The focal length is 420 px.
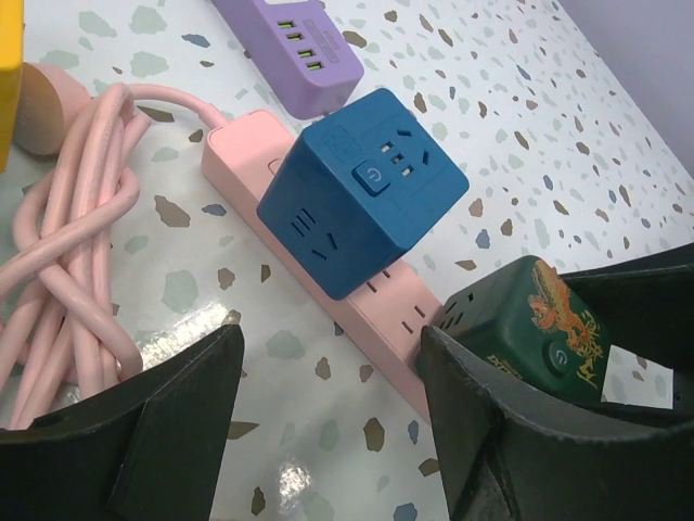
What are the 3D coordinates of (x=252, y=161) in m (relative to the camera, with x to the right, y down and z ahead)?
(-0.051, -0.051, 0.211)

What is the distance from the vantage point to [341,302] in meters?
0.21

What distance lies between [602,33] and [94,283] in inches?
26.79

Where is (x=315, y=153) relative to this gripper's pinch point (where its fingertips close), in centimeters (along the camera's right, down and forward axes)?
(-0.6, -6.4, 0.3)

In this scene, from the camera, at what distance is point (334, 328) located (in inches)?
8.89

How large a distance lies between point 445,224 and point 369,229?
0.15 meters

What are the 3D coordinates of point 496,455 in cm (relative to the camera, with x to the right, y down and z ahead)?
(2.6, 3.4, 7.5)

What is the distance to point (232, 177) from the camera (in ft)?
0.68

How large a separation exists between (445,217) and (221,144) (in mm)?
161

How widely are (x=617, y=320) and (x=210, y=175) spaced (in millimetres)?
209

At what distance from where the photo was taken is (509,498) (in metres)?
0.07

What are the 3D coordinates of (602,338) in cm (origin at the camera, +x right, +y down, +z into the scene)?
(10.7, 3.2, 18.0)

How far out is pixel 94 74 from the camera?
0.708 feet

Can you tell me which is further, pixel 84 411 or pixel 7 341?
pixel 7 341

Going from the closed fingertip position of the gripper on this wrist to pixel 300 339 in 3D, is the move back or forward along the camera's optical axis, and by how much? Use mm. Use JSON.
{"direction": "forward", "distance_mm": 67}

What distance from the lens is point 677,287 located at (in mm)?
167

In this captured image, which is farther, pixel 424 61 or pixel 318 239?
pixel 424 61

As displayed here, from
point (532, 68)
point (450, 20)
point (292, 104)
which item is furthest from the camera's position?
point (532, 68)

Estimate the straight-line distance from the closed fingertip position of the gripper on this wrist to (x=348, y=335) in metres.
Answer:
0.08

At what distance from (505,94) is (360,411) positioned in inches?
13.23

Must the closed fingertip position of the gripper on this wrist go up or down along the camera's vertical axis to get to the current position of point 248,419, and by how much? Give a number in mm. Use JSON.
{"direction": "down", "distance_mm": 45}

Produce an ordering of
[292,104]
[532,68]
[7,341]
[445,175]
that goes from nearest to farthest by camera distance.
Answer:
[7,341], [445,175], [292,104], [532,68]

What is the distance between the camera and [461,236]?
0.30 metres

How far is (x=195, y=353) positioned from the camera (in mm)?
111

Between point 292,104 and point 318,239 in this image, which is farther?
point 292,104

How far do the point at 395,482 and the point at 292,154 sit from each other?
16.4cm

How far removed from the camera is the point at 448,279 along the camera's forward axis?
0.911 feet
